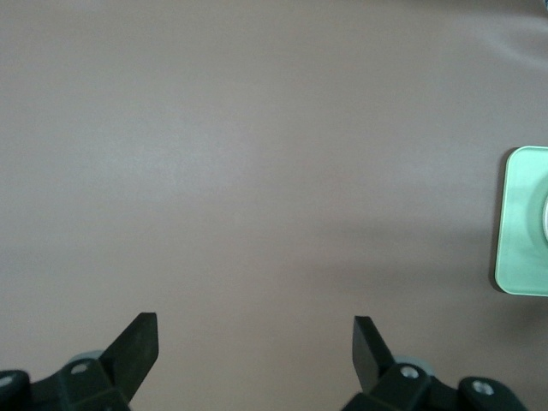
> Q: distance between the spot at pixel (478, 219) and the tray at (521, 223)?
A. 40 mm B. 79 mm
B. 79 mm
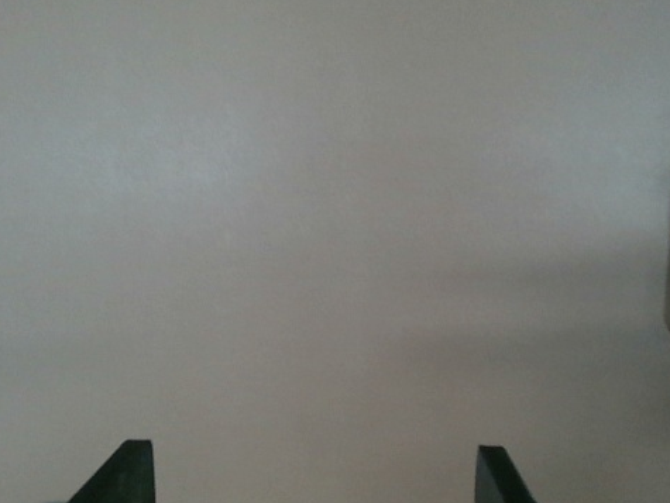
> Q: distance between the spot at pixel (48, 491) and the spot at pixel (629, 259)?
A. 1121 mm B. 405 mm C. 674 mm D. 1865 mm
C. 674 mm
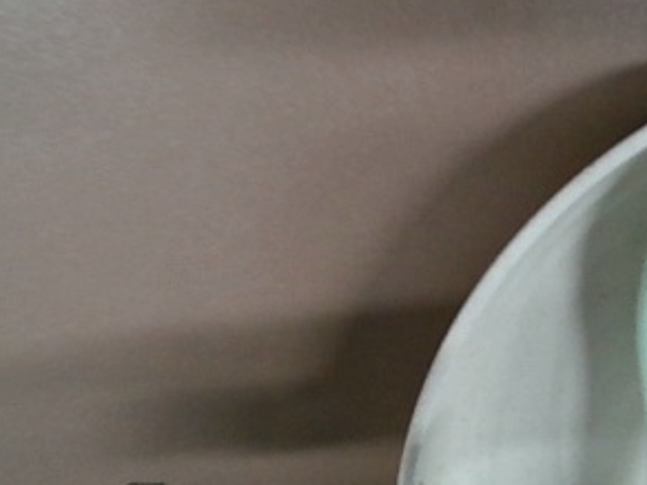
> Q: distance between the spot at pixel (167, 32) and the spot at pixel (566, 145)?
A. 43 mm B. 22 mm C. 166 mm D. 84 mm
D. 84 mm
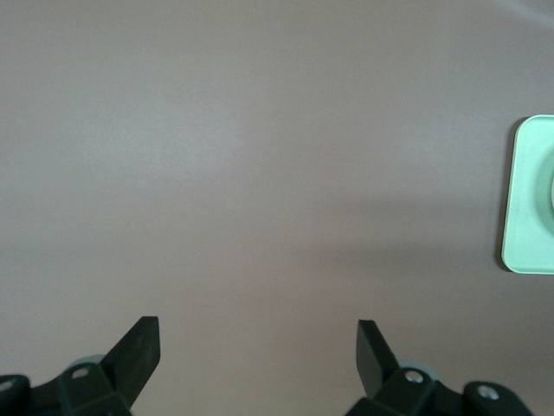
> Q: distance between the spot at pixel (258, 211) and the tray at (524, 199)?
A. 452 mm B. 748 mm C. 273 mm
A. 452 mm
